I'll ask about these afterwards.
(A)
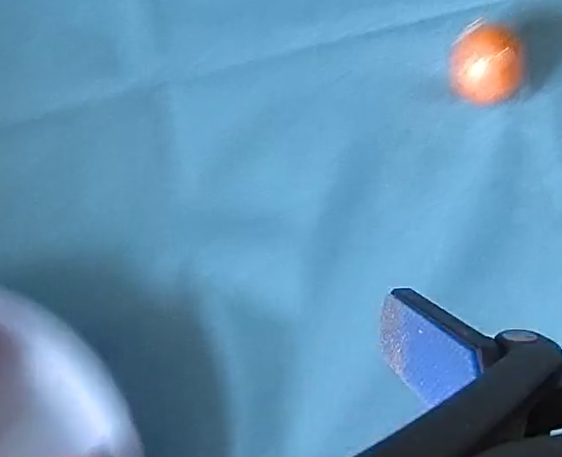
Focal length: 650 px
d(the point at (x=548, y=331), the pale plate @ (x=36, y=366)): 0.234 m.
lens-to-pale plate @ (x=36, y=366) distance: 0.271 m.
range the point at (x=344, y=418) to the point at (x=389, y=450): 0.209 m.
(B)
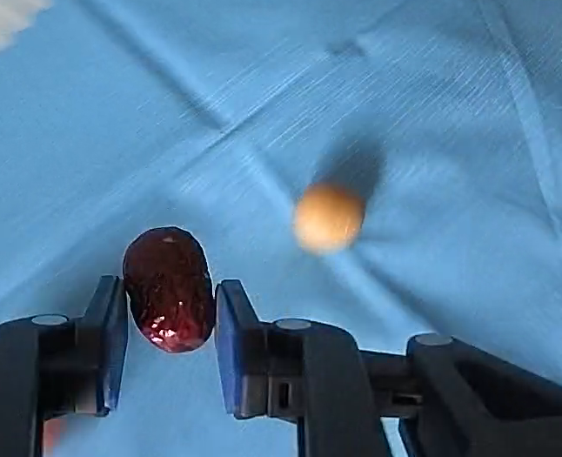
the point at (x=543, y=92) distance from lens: 0.303 m.
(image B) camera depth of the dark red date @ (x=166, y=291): 0.139 m.
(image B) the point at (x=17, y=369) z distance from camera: 0.084 m.
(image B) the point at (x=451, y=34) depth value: 0.311 m.
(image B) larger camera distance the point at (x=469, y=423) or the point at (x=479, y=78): The point at (x=479, y=78).
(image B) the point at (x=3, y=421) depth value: 0.072 m.
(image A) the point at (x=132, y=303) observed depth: 0.298 m.
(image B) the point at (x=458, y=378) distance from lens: 0.091 m.
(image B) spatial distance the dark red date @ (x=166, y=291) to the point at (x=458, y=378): 0.070 m.
